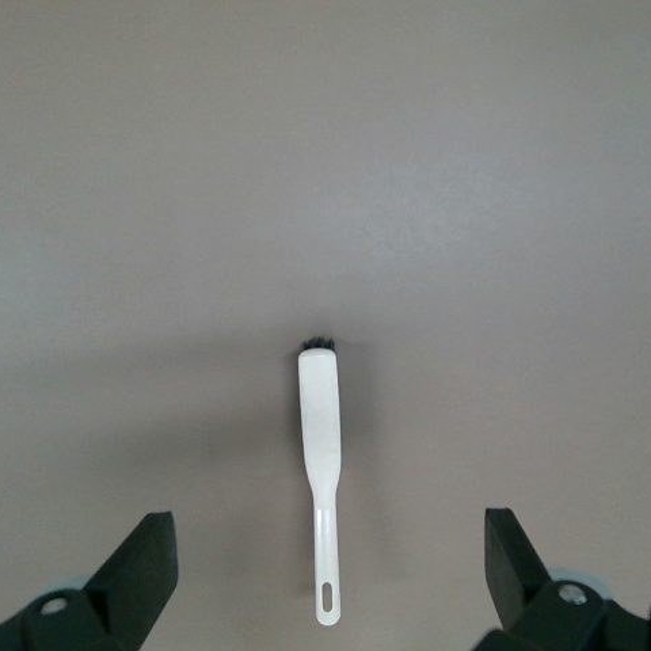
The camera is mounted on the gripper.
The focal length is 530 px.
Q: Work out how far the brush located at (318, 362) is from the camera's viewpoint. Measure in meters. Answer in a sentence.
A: Relative to the camera, the brush sits at a depth of 0.528 m.
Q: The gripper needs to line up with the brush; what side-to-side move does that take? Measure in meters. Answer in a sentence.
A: Laterally, the brush lies away from the gripper tips by 0.033 m left.
